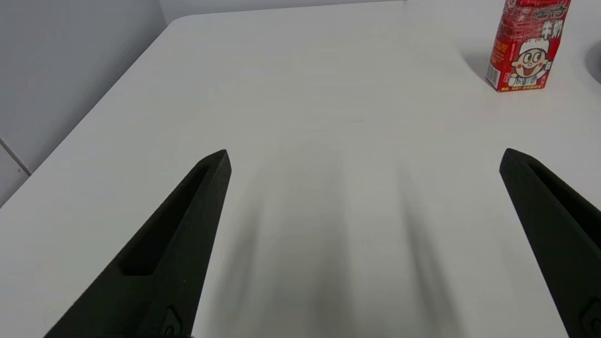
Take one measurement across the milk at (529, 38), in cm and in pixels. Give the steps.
Physical size ≈ 5.6 cm
Edges: (497, 30), (558, 45)
Size in pixels = sqrt((558 - 497)^2 + (45 - 30)^2) = 63 px
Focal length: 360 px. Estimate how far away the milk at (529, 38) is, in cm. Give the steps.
Depth = focal length * physical size / size in pixels = 360 * 5.6 / 63 = 32.0 cm
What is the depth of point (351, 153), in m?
0.293
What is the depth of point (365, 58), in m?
0.424
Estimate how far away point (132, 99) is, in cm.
38.4
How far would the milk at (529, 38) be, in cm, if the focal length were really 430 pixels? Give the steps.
Depth = focal length * physical size / size in pixels = 430 * 5.6 / 63 = 38.2 cm
